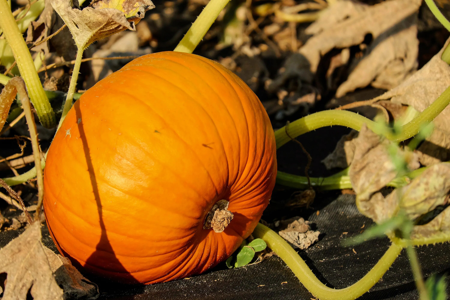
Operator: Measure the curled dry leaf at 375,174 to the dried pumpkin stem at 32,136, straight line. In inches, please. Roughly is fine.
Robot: 13in
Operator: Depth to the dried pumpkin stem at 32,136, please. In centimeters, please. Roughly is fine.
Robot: 61cm
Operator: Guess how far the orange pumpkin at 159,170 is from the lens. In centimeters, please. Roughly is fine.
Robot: 68cm
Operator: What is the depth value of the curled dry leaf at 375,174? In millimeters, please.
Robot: 617mm
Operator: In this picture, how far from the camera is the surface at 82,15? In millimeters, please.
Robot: 741mm
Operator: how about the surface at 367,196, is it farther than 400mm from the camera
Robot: yep
